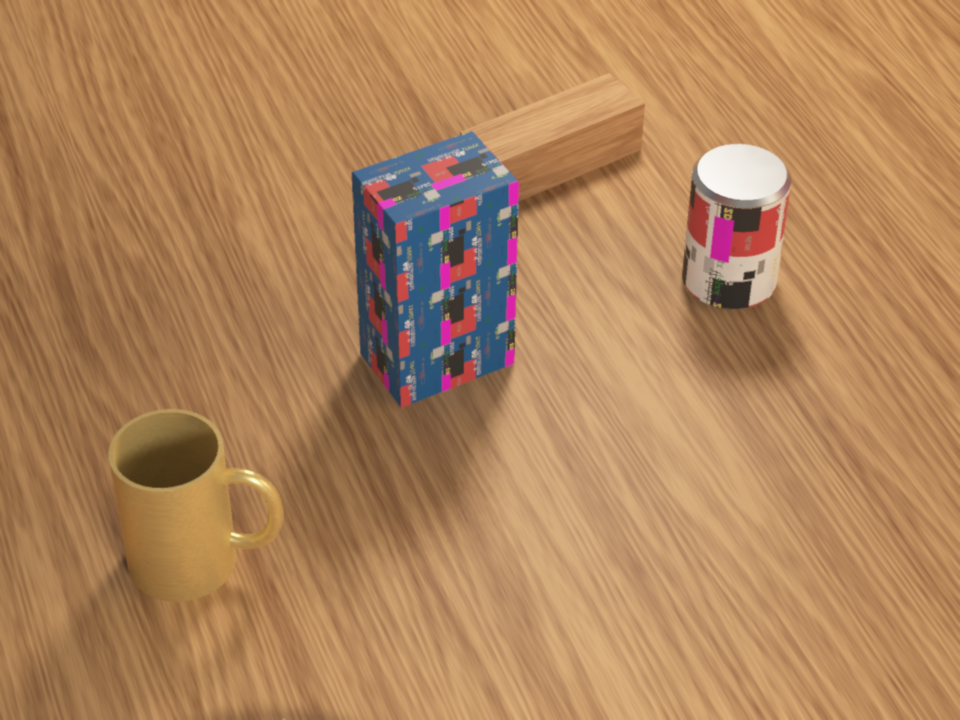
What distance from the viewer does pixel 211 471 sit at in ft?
4.202

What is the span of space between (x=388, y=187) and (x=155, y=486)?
25.8 centimetres

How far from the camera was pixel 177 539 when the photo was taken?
51.21 inches

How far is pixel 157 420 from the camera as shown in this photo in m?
1.322

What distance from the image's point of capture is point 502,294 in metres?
1.453

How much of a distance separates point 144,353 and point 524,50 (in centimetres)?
49.0

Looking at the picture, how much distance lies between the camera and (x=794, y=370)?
1.506m

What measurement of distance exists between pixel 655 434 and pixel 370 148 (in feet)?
1.308

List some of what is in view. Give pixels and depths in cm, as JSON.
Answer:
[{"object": "box", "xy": [436, 266], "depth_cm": 139.9}, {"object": "can", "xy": [735, 226], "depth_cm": 149.1}]

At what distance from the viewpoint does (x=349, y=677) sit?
129.9 cm

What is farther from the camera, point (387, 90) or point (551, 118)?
point (387, 90)

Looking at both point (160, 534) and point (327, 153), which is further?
point (327, 153)

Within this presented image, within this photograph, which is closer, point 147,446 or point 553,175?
point 147,446

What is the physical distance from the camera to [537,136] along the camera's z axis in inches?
64.17

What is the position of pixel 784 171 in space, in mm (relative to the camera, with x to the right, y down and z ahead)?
(227, -140, 1502)

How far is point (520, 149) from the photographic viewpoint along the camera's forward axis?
5.307 ft

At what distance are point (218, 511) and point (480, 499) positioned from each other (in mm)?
198

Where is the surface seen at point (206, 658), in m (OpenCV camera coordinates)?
(-0.178, 0.194, 1.310)
